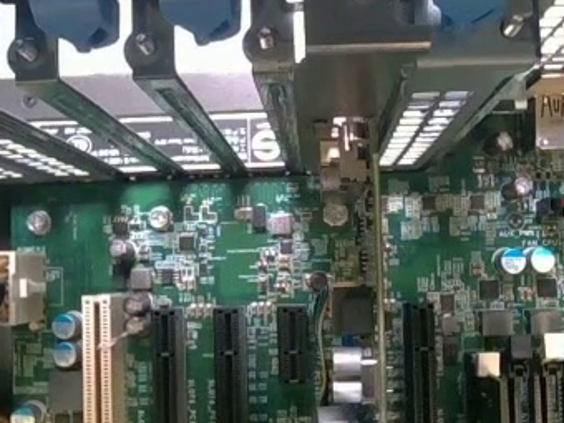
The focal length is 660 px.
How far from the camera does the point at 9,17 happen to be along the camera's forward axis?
11.3 cm

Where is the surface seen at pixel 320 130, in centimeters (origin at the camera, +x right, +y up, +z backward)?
(0.9, 1.9, -15.9)

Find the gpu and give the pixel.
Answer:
[377, 320]

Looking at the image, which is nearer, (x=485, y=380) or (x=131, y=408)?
(x=485, y=380)

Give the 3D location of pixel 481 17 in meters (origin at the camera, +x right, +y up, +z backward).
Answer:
(0.031, 0.030, -0.102)

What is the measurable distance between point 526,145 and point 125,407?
15.5 cm

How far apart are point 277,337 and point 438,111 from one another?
10.1 centimetres

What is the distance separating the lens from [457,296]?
8.34 inches

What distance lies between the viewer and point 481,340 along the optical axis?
21.0 centimetres

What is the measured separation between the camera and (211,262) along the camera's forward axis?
218mm

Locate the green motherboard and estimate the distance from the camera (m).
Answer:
(259, 239), 0.218 m

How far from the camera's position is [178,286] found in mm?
218

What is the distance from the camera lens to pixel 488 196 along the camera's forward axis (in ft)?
0.703

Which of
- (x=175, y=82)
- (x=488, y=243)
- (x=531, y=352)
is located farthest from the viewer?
(x=488, y=243)

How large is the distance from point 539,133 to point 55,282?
0.164m

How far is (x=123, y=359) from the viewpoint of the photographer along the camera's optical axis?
0.699ft

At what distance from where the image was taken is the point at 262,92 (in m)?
0.124

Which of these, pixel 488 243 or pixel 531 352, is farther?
pixel 488 243

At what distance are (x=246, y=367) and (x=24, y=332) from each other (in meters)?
0.076
